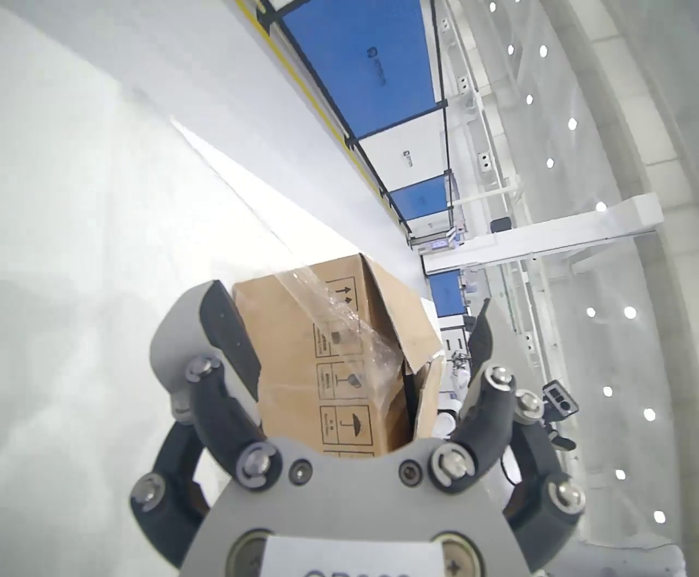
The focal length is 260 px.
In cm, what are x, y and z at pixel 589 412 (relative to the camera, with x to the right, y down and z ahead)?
(493.7, 264.8, 521.2)

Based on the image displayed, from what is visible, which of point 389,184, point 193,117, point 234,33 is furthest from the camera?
point 389,184

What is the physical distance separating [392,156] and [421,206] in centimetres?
158.1

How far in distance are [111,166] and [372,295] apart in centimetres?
24.5

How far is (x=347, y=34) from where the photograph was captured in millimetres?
1895

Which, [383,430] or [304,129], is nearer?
[383,430]

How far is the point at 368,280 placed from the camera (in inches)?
9.64

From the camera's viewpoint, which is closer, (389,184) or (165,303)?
(165,303)

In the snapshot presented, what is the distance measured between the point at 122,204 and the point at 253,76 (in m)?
1.89

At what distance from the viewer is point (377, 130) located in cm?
293.4

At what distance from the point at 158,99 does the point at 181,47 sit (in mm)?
380

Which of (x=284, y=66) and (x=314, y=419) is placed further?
(x=284, y=66)

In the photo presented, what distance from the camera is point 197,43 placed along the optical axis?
1.16 metres

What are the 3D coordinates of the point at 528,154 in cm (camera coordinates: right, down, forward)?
(375.2, -293.0, 553.9)

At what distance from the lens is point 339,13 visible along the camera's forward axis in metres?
1.75

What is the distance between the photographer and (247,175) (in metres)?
0.36

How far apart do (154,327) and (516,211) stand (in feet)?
22.97

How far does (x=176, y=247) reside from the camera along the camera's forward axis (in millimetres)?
246

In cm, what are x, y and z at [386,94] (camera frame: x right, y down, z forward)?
(28.8, -187.4, 246.4)

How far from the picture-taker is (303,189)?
1947 mm

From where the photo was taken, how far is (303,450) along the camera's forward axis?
6.0 cm

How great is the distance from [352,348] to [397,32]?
2640 mm

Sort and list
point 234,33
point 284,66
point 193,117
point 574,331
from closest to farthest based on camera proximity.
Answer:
point 193,117
point 234,33
point 284,66
point 574,331
